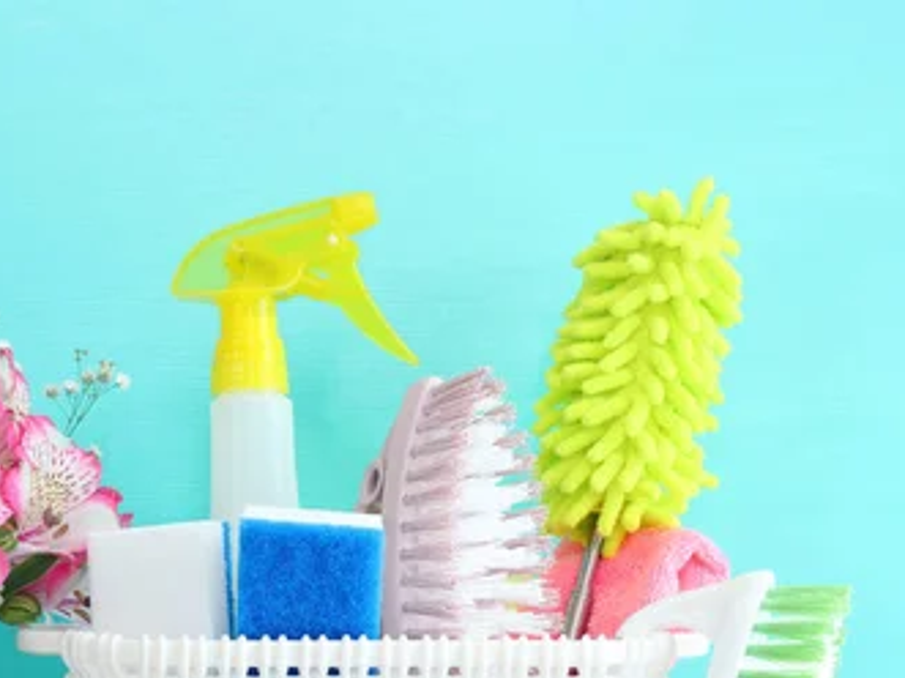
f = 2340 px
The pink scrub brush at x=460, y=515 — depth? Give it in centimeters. Looks like 106.1 centimeters.
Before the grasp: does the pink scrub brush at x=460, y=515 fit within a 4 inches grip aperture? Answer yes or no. yes
